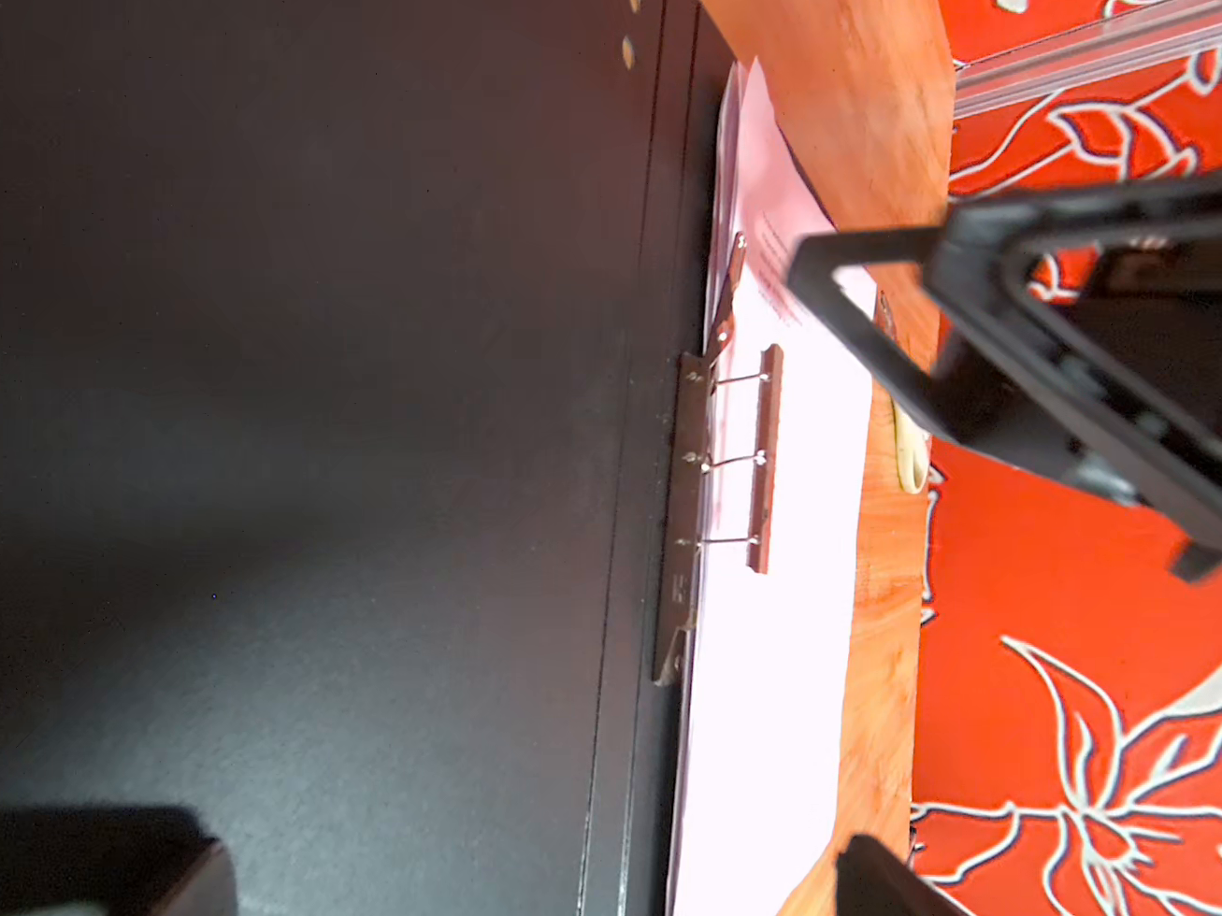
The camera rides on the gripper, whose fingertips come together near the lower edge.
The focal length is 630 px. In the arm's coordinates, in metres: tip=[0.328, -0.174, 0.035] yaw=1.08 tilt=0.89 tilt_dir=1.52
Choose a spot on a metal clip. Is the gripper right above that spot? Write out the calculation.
Metal clip: at (769, 476)
Where the gripper would land: (377, 790)
Error right in the picture ≈ 0.183 m
Error up in the picture ≈ 0.044 m
Picture right, in the arm's axes = (cos(yaw), sin(yaw)) = (cos(1.08), sin(1.08)) = (0.471, 0.882)
Picture up, in the arm's axes = (-sin(yaw), cos(yaw)) = (-0.882, 0.471)
Move = error right × picture right + error up × picture up = 0.183 × (0.471, 0.882) + 0.044 × (-0.882, 0.471) = (0.047, 0.182) m
New position = tip + move = (0.328, -0.174) + (0.047, 0.182) = (0.375, 0.008) m
Length of the move = √(0.047² + 0.182²) = 0.188 m
Lined up (within 0.02 m)? 0.188 ≥ 0.02, so no
